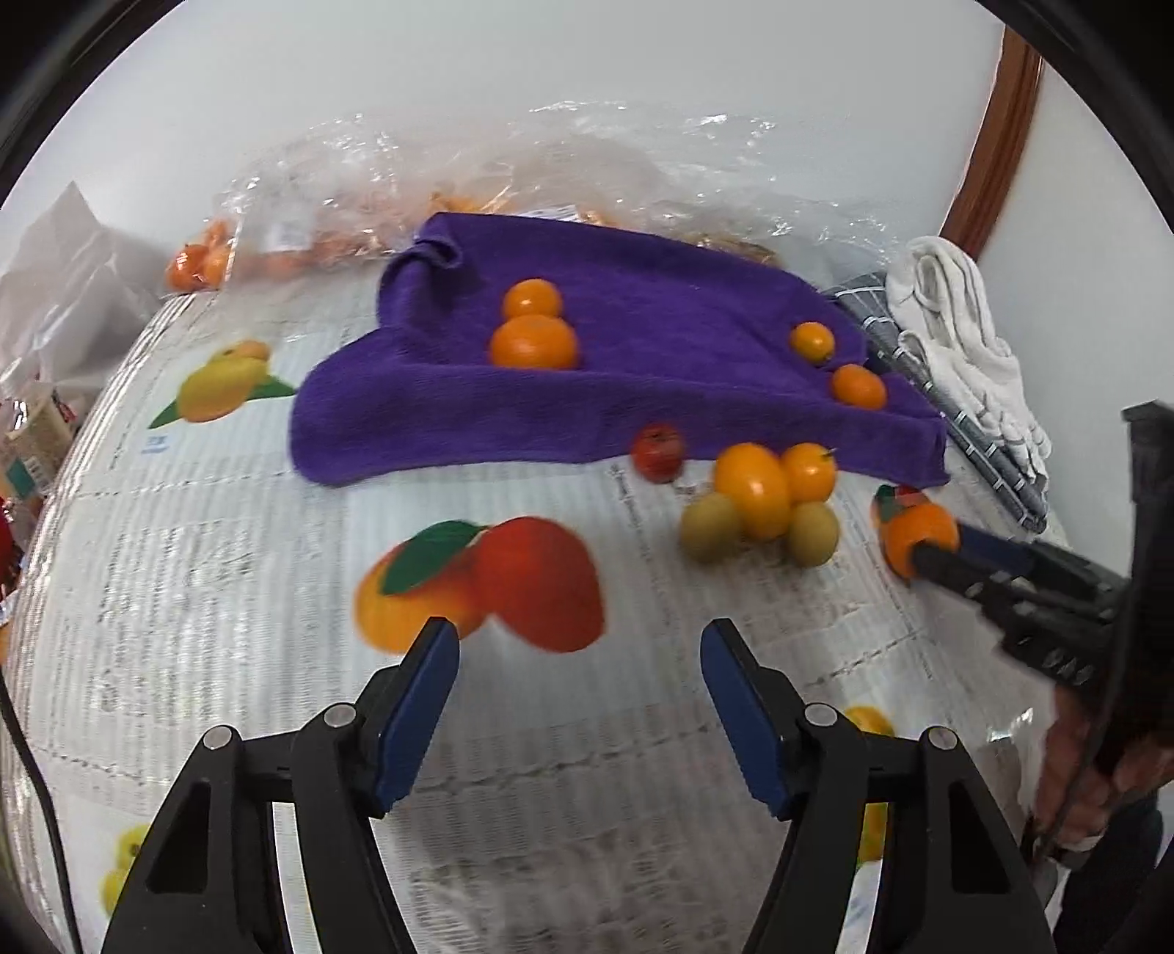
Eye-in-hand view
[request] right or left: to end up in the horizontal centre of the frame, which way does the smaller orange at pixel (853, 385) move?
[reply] left
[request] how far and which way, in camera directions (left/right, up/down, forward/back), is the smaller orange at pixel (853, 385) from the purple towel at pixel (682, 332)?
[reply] 4 in right; 1 in down; 1 in back
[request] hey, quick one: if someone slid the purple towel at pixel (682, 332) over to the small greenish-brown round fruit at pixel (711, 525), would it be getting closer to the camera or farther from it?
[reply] closer
